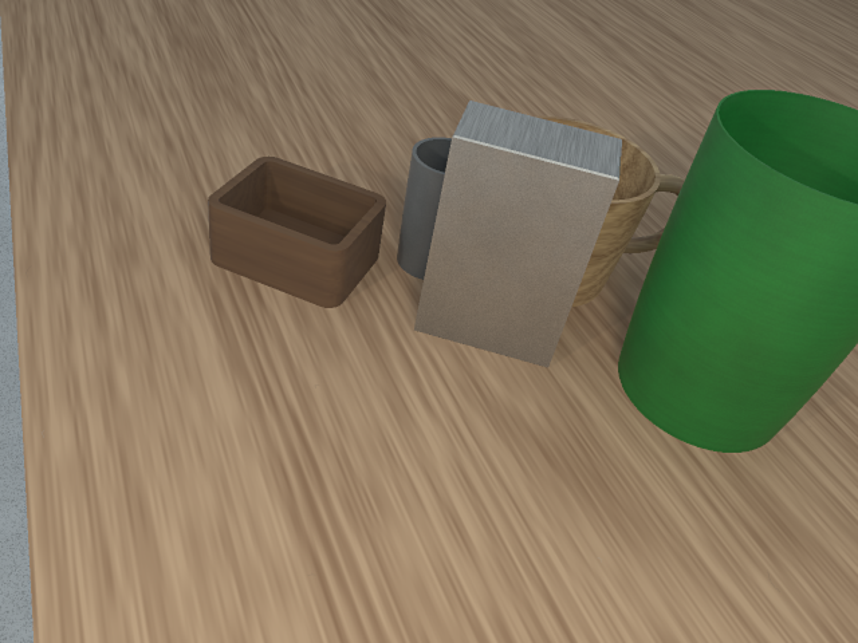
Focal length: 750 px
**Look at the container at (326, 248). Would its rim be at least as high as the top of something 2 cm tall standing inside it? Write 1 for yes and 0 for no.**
1

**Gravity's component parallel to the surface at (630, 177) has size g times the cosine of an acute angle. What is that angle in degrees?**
4

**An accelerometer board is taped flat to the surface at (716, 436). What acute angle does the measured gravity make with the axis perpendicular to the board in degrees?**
84

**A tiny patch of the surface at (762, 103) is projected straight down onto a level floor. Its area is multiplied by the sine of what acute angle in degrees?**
0

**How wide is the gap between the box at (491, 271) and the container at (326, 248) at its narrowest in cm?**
4

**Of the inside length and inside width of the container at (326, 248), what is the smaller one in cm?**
5

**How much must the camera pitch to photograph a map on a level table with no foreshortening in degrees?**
49

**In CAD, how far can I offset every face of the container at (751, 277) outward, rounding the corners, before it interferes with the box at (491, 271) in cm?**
3

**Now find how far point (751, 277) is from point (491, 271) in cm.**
12

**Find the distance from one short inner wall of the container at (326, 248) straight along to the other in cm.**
7

